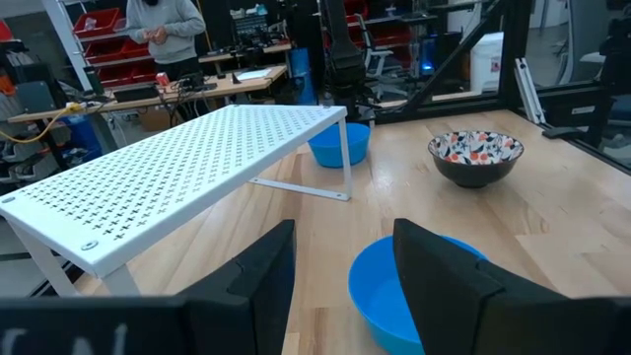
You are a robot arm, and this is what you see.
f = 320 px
Depth difference? the point at (55,99) vs. the point at (236,156). Use millimetres.
1775 mm
Tell me if the point at (175,244) is farther away than the nearer-centre blue bowl at (383,291). Reply YES or NO.
YES
Could you estimate how far the point at (572,118) is from the camera? Use millimetres.
709 mm
Could you work out the distance between the nearer-centre blue bowl at (383,291) and the point at (458,67)? Use millimetres.
574 mm
Compared to the point at (438,292), how much farther from the lens is the point at (190,276)? Use millimetres.
296 mm
What's the camera depth reading for the point at (458,67)? Use millimetres.
686 mm
